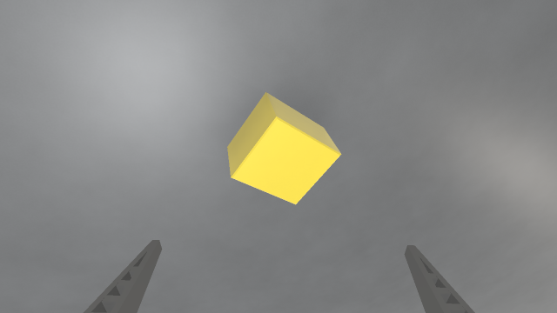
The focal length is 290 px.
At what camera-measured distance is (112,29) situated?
0.165 meters

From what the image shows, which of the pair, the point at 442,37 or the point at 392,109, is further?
the point at 392,109

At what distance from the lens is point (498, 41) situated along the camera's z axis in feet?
0.718

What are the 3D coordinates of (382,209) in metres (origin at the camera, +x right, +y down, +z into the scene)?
(0.108, 0.056, 0.304)

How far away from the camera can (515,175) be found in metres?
0.316

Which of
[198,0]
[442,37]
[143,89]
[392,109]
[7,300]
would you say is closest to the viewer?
[198,0]

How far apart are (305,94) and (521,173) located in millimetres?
273

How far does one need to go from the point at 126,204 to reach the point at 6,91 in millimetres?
106

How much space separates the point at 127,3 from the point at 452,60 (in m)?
0.222

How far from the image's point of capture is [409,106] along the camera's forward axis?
0.236 metres

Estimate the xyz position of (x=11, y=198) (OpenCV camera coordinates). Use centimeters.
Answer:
(-19.2, 3.0, 21.1)

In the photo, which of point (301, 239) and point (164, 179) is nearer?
point (164, 179)

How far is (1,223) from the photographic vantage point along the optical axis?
0.725ft

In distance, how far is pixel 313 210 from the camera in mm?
283

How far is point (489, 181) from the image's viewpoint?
1.027 ft

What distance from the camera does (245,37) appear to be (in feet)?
0.595

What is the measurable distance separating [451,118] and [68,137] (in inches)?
11.60
